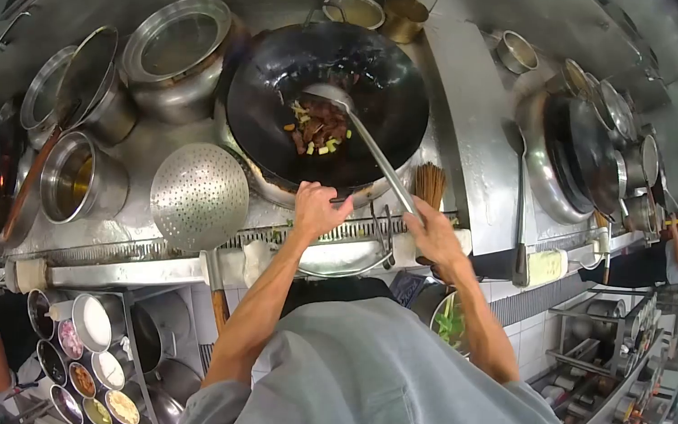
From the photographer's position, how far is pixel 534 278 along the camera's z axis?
72.4cm

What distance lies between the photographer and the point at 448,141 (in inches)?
30.39

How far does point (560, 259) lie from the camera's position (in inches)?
28.96

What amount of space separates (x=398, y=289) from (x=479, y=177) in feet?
2.292

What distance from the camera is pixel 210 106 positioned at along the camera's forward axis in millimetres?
649

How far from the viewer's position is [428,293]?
1.065 meters

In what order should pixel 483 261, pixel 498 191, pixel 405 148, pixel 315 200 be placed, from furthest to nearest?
pixel 483 261
pixel 498 191
pixel 405 148
pixel 315 200

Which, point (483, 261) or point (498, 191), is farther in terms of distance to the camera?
point (483, 261)

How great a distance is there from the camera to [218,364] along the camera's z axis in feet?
0.979

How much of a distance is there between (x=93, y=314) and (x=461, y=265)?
2.663 feet

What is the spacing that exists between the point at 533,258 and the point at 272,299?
0.788 meters

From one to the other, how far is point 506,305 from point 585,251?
0.927m

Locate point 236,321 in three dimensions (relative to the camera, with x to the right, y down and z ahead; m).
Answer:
(-0.146, 0.155, 0.356)

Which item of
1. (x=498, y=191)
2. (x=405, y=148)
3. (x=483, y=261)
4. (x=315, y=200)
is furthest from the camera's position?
(x=483, y=261)

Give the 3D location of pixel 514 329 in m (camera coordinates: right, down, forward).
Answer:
(1.188, 0.756, 1.467)

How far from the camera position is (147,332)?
0.969 m

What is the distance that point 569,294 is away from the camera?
1604 mm

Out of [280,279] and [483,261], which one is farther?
[483,261]

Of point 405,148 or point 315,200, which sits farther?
point 405,148

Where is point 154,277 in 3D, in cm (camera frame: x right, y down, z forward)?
(-45.6, 15.6, 56.6)

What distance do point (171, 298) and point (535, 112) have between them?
4.945ft

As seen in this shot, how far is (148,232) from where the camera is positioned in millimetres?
634

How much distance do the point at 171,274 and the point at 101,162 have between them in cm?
33.4
